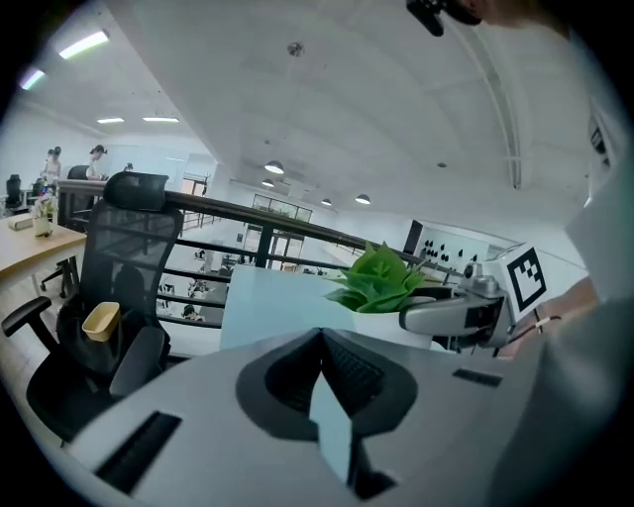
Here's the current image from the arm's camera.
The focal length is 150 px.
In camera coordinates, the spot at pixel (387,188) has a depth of 517 cm.
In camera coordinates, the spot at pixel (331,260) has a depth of 818 cm.
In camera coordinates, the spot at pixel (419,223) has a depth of 512 cm.
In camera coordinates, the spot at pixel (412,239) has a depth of 518 cm.
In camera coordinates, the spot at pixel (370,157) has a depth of 393 cm.
